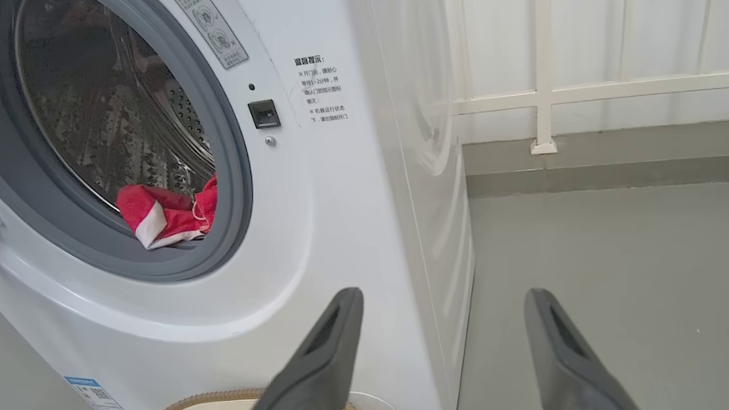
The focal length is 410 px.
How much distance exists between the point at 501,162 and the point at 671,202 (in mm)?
477

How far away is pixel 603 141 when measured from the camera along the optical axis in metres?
1.21

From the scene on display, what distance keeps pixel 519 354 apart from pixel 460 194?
0.30m

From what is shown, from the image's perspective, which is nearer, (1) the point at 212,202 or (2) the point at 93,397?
(1) the point at 212,202

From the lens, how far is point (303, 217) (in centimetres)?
40.4

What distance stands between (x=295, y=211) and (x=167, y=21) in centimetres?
17.6

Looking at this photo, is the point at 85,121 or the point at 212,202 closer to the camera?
the point at 212,202

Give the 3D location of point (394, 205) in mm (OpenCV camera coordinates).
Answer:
(26, 1, 360)

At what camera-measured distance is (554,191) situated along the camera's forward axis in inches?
44.59

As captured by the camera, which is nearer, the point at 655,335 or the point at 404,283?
the point at 404,283

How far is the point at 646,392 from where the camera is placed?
1.675ft

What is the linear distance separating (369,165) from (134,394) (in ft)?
1.86

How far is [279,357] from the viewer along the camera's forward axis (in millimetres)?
499

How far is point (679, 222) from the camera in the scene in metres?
0.85

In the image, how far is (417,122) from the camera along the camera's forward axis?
1.495ft

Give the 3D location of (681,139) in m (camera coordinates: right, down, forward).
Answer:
(0.913, -0.201, 1.089)

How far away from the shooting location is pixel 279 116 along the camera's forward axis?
1.214 ft

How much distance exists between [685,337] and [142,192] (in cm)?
83.3

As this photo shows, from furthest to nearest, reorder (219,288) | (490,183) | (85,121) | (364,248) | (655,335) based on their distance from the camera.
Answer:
1. (490,183)
2. (85,121)
3. (655,335)
4. (219,288)
5. (364,248)

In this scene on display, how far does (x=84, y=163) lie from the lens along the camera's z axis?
643 mm

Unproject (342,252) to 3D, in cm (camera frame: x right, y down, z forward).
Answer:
(-2.1, 4.6, 39.4)

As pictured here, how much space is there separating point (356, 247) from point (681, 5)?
1.15 meters

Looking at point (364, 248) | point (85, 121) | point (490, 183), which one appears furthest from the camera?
point (490, 183)
